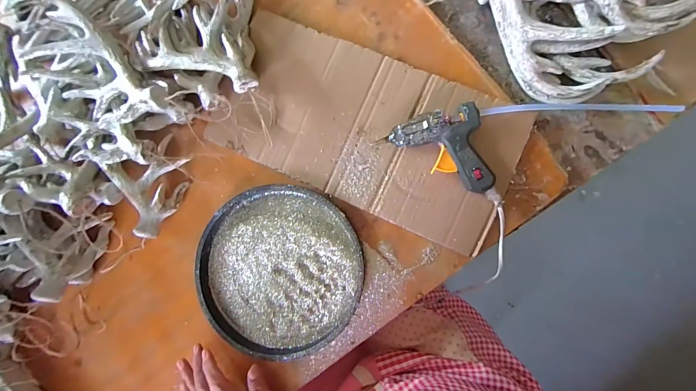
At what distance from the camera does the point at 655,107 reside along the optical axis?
395 mm

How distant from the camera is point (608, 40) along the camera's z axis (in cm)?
36.5

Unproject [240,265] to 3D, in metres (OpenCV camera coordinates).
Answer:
(-0.154, 0.101, 0.434)

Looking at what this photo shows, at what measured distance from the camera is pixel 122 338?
0.460m

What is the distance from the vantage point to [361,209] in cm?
41.6

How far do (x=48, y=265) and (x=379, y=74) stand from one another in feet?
1.679

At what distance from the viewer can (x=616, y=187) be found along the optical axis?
0.916 metres

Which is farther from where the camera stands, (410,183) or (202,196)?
(202,196)

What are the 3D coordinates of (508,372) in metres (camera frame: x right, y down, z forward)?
(0.247, 0.273, 0.465)

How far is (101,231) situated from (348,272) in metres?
0.382

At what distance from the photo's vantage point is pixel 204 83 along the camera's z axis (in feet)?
1.400

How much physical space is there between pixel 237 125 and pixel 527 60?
39.9 centimetres

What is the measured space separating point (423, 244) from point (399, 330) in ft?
0.608

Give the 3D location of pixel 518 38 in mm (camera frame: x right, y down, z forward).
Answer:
(220, -203, 391)

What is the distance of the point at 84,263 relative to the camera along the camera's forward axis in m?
0.429

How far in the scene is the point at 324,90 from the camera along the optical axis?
0.431 meters

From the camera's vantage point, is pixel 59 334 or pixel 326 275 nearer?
pixel 326 275

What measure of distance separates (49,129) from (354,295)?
1.641ft

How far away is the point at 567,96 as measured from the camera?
389 millimetres

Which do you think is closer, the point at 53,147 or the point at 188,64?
the point at 188,64

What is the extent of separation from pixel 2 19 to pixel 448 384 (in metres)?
0.828
